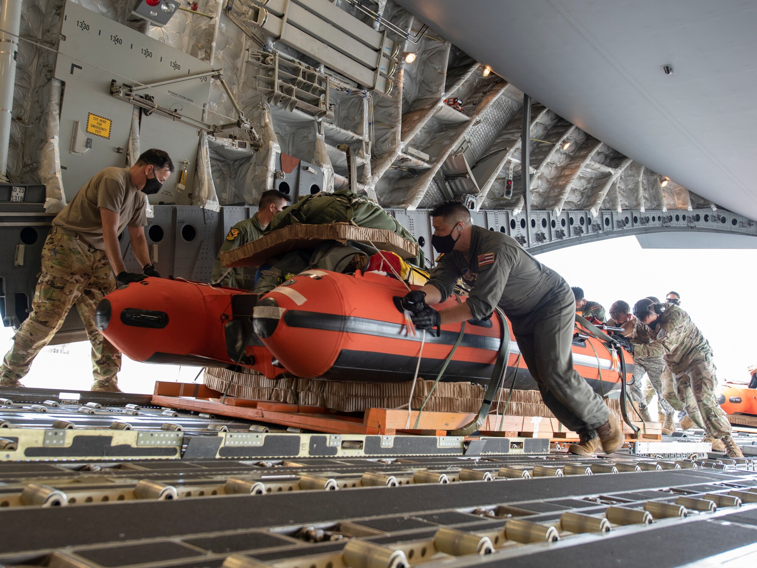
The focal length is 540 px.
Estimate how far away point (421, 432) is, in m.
3.448
